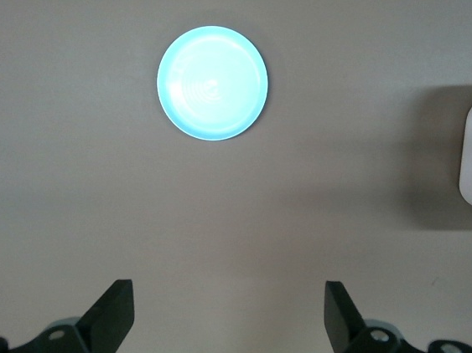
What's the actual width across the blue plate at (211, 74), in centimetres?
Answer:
18.3 cm
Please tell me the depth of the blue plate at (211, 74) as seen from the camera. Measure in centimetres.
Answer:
54.7 cm
